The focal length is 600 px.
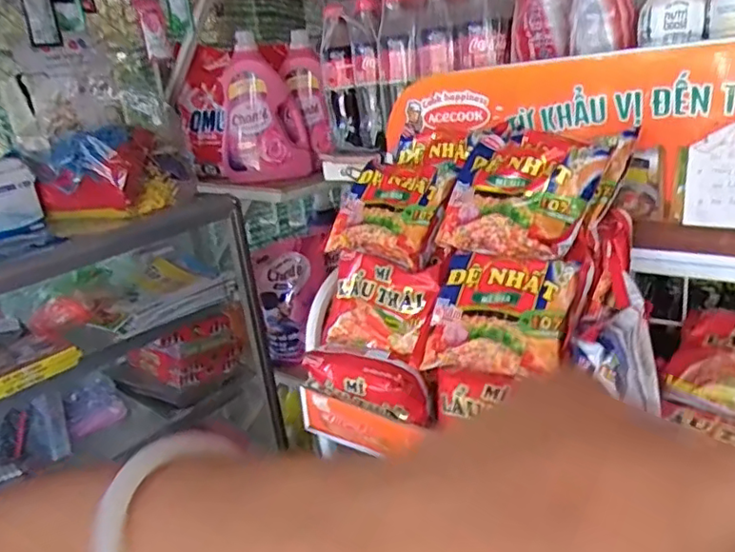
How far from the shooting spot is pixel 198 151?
65.58 inches

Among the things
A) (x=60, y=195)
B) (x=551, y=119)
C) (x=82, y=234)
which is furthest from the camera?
(x=60, y=195)

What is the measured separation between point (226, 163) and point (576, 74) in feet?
3.753

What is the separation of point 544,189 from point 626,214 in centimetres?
9.4

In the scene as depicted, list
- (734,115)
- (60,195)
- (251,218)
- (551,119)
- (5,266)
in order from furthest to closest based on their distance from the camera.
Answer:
1. (251,218)
2. (60,195)
3. (5,266)
4. (551,119)
5. (734,115)

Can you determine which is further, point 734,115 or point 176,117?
point 176,117

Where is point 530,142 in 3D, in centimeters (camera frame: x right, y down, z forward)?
(15.8, -12.9, 57.6)

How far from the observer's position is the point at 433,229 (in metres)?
0.572

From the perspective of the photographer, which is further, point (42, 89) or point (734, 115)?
point (42, 89)

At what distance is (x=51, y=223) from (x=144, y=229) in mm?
176

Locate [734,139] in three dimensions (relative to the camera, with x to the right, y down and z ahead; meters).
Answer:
(0.302, -0.112, 0.490)

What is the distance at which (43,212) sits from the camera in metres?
1.247

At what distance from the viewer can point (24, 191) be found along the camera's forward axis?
3.952ft

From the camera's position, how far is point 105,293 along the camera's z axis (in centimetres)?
120.8

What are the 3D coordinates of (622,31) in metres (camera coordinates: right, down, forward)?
(0.246, -0.236, 0.574)

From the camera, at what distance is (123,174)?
1.170 meters

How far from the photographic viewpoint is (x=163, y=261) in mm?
1353

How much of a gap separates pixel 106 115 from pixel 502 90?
102.0cm

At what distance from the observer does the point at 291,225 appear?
8.613ft

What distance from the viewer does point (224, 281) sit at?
1.315 metres

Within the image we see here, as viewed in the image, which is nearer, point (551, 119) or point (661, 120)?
point (661, 120)

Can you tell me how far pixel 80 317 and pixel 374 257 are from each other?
82.3cm

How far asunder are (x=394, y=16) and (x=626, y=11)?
279mm
